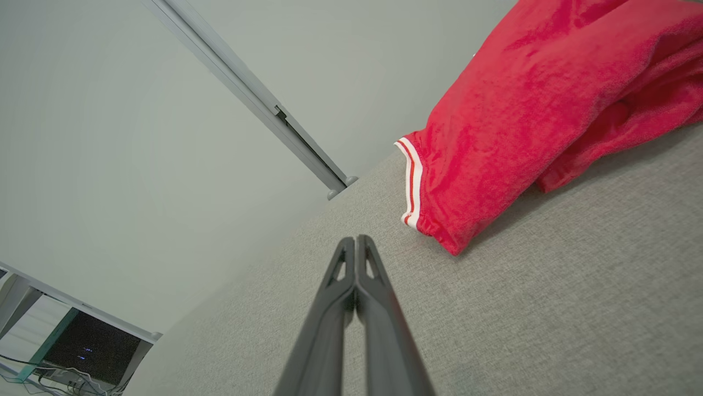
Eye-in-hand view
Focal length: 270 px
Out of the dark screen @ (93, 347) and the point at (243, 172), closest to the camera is the point at (243, 172).
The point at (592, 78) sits one hundred fifty-three millimetres from the camera.
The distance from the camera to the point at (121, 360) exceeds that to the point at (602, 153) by one thousand four hundred eleven millimetres.
